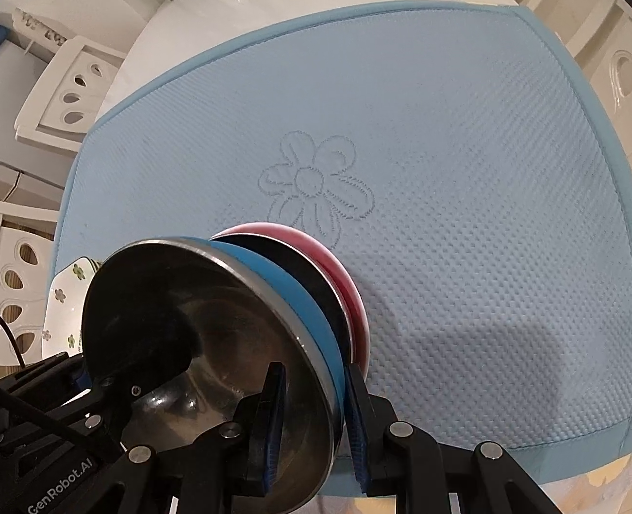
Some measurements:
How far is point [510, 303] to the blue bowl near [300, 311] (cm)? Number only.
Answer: 15.3
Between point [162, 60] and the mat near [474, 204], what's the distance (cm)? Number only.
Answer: 54.2
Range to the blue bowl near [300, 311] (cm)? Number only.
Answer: 9.5
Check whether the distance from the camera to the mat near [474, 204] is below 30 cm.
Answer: yes
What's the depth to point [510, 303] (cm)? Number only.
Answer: 16.7
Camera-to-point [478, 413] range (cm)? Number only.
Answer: 15.6
